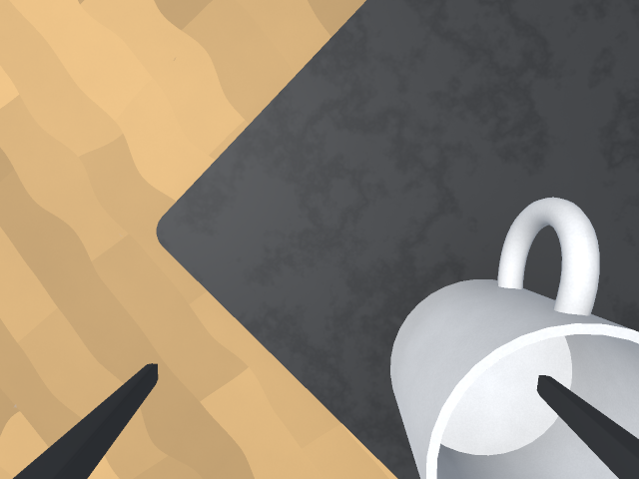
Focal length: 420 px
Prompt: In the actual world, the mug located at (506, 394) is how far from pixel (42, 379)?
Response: 0.231 m

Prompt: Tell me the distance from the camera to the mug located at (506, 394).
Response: 0.199 m

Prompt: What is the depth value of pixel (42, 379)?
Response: 0.216 m

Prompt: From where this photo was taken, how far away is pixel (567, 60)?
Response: 0.194 m

